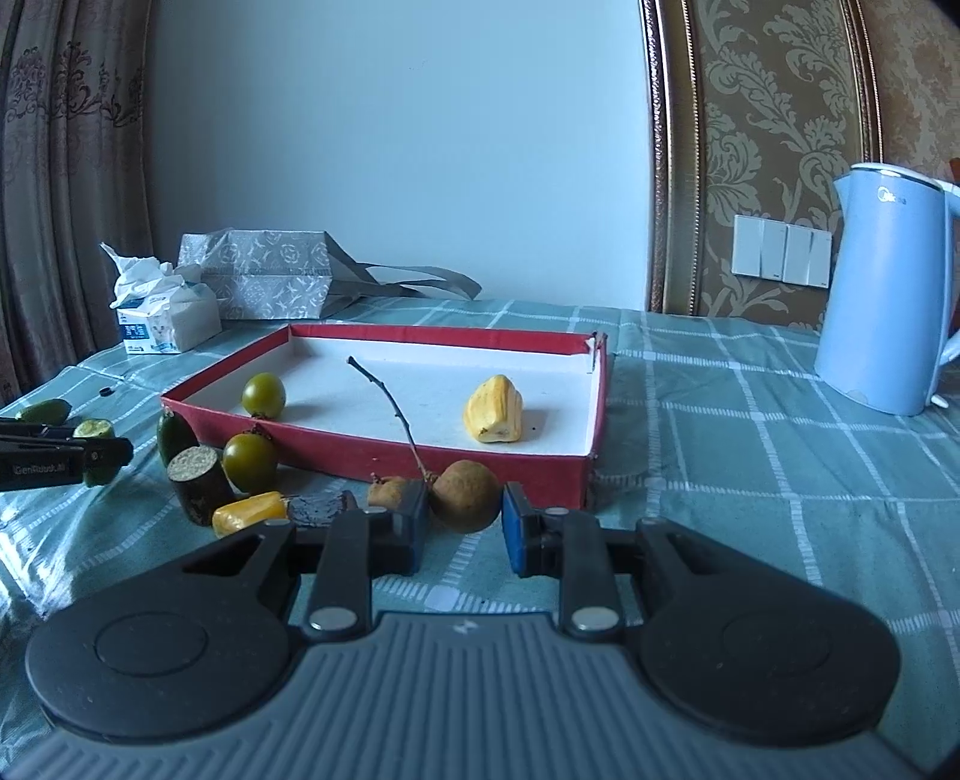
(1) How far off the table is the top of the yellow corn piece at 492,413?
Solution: around 1.2 inches
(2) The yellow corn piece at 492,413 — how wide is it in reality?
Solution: around 1.5 inches
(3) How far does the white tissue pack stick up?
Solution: around 4.6 inches
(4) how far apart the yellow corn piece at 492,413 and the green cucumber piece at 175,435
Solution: around 8.6 inches
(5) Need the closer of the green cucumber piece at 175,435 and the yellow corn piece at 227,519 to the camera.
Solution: the yellow corn piece
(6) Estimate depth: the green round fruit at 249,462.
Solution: around 9.4 inches
